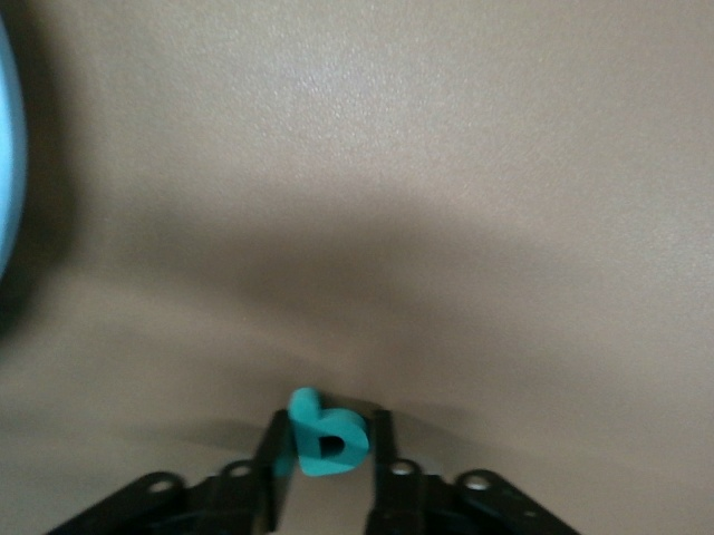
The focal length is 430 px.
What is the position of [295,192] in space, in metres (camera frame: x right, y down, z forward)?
(-0.020, -0.025, 0.135)

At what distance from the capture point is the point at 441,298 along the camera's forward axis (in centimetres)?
14.5

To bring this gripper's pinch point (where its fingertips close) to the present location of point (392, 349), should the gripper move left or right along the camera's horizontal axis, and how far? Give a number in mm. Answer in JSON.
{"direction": "right", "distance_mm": 21}

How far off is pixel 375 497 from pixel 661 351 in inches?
4.64

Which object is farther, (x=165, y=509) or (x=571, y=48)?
(x=571, y=48)

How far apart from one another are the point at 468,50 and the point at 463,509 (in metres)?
0.13

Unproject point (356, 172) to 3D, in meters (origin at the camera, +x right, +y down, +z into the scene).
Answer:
(-0.001, -0.031, 0.135)

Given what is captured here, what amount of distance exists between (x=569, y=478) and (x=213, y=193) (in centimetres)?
16.5

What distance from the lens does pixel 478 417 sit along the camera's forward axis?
15.5 cm

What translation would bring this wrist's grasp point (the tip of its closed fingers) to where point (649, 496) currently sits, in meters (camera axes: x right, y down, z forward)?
(0.123, 0.025, 0.002)

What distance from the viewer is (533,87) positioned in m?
0.13

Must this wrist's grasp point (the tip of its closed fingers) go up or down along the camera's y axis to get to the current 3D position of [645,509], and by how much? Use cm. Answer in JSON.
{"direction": "down", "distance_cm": 3.1}

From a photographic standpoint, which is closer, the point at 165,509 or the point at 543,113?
the point at 165,509

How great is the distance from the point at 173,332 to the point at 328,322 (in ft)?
0.17

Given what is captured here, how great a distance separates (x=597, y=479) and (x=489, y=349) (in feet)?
0.23

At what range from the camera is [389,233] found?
13.9cm

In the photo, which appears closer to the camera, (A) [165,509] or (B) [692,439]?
(A) [165,509]

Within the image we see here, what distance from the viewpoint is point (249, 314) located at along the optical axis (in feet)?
0.47

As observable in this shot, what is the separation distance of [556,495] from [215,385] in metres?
0.13

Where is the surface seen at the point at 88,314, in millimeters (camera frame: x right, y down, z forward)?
(-89, 14, 140)

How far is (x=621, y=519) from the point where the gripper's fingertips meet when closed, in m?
0.12

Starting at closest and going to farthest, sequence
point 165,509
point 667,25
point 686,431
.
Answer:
point 165,509, point 667,25, point 686,431

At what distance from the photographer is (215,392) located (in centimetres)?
14.9

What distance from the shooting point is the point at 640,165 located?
138 mm

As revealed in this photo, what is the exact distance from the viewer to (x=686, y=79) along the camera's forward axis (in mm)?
133

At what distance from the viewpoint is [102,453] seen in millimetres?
152

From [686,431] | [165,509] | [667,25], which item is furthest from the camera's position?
[686,431]
